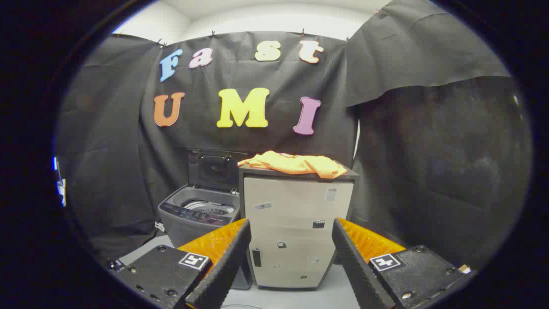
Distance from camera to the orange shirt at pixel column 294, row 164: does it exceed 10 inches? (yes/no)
yes

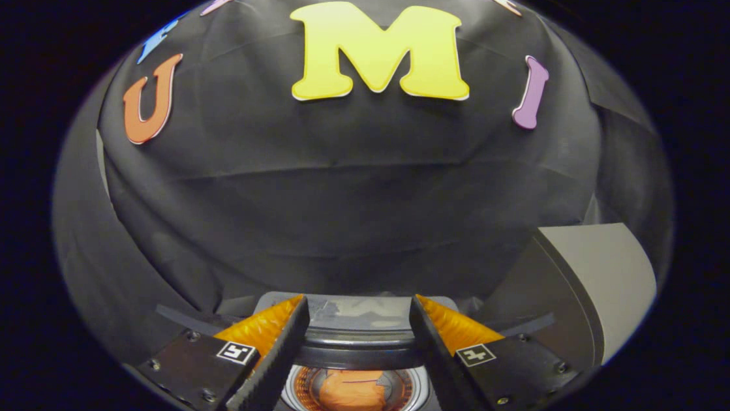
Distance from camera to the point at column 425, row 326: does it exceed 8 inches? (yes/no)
no

